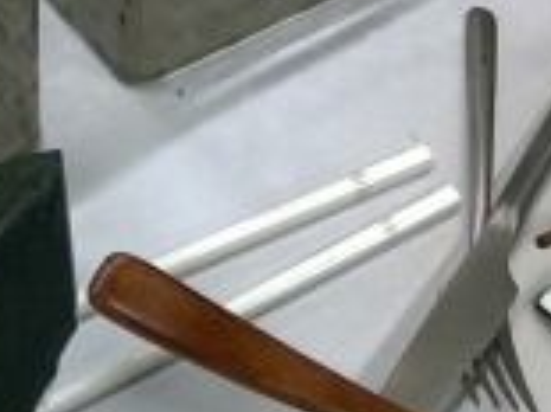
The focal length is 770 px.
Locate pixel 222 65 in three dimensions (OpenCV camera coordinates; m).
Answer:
(-0.019, -0.052, 0.283)

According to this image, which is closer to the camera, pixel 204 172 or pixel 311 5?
pixel 204 172

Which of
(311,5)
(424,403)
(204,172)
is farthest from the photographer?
(311,5)

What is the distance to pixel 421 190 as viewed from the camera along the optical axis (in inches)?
10.61

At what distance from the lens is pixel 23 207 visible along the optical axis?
8.3 centimetres

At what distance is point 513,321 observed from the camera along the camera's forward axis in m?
0.247

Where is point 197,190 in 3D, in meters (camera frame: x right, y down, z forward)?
(-0.025, -0.006, 0.252)

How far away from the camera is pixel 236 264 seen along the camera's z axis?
23.9cm

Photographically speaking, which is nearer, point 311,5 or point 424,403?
point 424,403

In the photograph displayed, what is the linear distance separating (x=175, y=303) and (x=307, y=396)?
3.8 centimetres

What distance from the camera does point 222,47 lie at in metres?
0.284

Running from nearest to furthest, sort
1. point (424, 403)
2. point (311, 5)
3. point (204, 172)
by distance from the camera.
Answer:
1. point (424, 403)
2. point (204, 172)
3. point (311, 5)

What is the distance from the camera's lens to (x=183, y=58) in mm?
272

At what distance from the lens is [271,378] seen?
188 millimetres

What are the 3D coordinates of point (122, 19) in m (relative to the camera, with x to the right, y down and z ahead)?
(-0.049, -0.060, 0.246)

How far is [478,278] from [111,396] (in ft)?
0.370

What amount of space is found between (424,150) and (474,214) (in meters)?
0.029

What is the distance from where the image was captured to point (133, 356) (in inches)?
8.55

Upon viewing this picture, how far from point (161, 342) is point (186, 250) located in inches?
2.20

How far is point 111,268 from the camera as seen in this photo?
0.600 ft

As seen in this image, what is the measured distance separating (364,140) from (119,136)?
86 millimetres

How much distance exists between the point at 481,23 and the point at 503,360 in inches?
6.04
